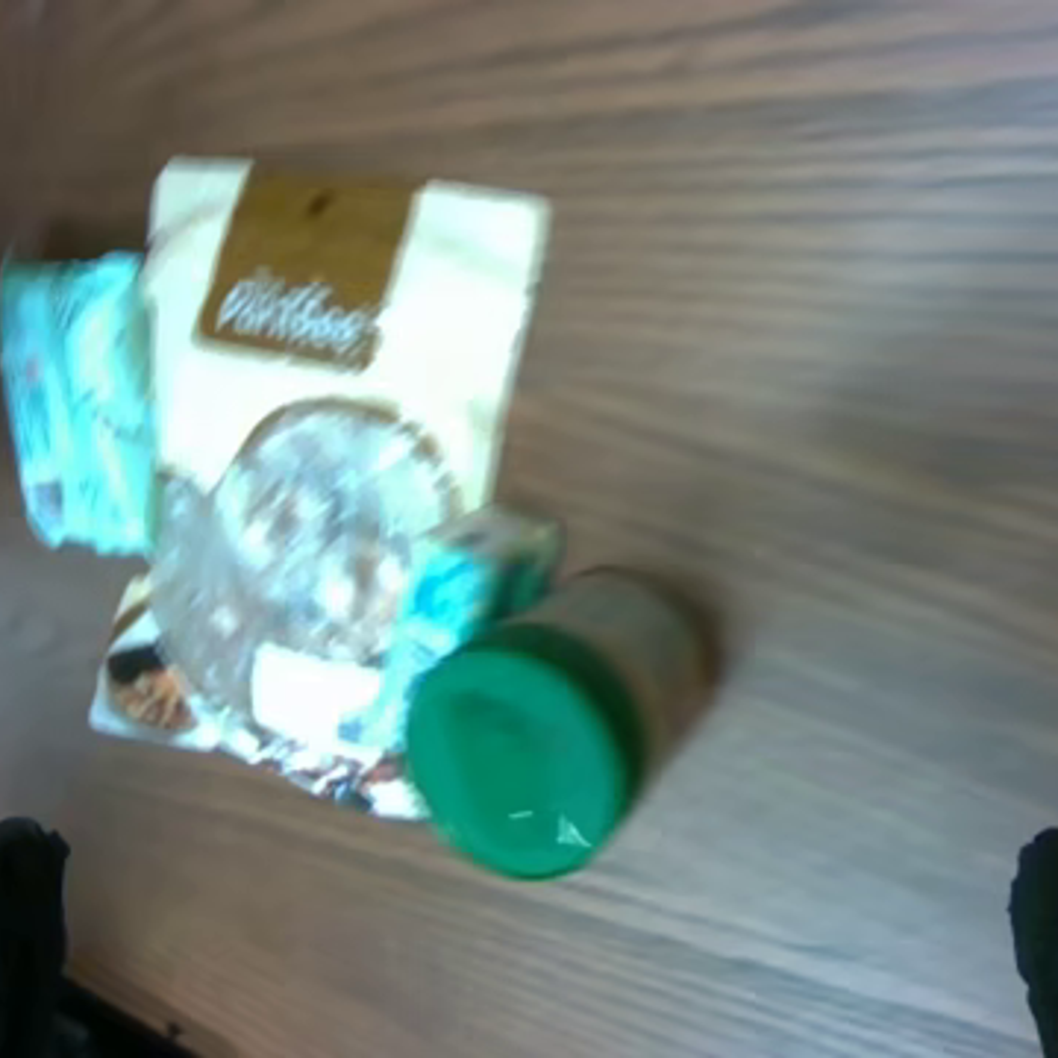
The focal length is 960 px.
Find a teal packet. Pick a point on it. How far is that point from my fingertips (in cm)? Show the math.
Where the fingertips would meet: at (556, 875), depth ≈ 9.5 cm
Teal packet: at (74, 327), depth ≈ 36.5 cm
Ahead = object depth − fingertip depth = 36.5 − 9.5 = 27.0 cm
Right of the fingertips ≈ -18.6 cm
Down from the fingertips ≈ -11.1 cm
Distance = √(ahead² + right² + down²) = √(27.0² + (-18.6)² + (-11.1)²) = 34.6 cm
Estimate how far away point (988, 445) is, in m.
0.262
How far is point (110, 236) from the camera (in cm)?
38.8
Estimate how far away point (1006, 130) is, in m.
0.245
